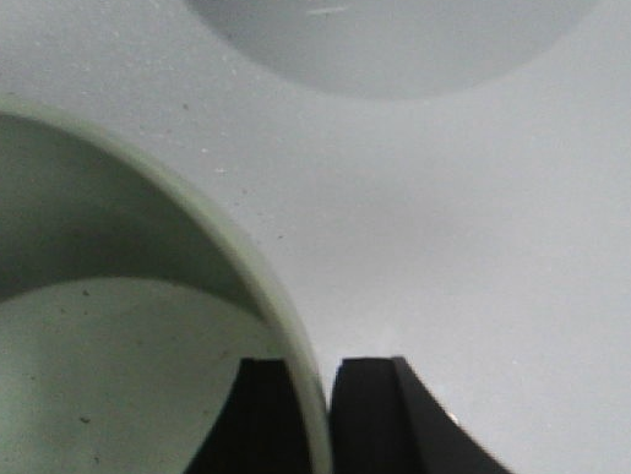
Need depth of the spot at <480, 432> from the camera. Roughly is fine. 20 cm
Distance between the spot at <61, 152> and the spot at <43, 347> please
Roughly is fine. 5 cm
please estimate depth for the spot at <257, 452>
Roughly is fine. 8 cm
